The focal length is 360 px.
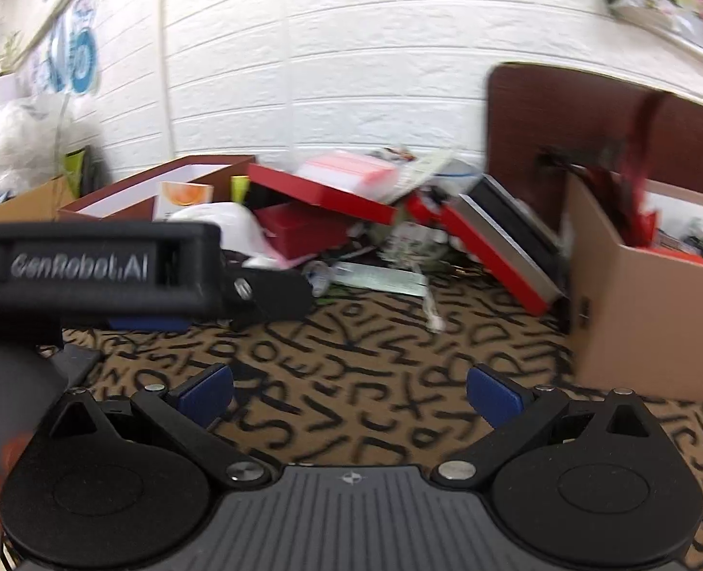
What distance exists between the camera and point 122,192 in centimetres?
48.6

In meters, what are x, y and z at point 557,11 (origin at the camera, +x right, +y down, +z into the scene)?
(0.269, -0.356, 0.309)

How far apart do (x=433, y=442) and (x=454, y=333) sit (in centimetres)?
11.5

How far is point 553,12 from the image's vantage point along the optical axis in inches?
12.29

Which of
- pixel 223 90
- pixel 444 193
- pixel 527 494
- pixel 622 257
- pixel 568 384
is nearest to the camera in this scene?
pixel 527 494

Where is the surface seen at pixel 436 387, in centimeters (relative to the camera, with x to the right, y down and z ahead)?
(6.1, 7.4, 25.0)

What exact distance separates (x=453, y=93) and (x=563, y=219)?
0.735ft

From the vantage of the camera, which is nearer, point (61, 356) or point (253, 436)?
point (253, 436)

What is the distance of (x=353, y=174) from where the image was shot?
1.143 feet

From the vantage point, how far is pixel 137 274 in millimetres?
71

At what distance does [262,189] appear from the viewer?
1.291 ft

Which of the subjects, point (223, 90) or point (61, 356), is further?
point (223, 90)

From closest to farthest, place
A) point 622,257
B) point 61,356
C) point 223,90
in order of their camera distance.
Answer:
point 622,257 → point 61,356 → point 223,90

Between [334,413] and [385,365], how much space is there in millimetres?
60

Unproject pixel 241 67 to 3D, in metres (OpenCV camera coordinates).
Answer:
(-0.198, -0.390, 0.540)

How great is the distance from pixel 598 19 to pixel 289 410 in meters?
0.566

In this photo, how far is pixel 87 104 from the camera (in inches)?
30.43

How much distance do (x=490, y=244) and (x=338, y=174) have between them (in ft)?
0.536

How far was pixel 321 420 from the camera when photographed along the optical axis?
22.9cm

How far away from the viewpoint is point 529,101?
379 millimetres

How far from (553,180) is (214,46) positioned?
62.5 cm

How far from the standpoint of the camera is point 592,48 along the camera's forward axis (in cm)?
31.3

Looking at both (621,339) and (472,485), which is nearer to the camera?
(472,485)
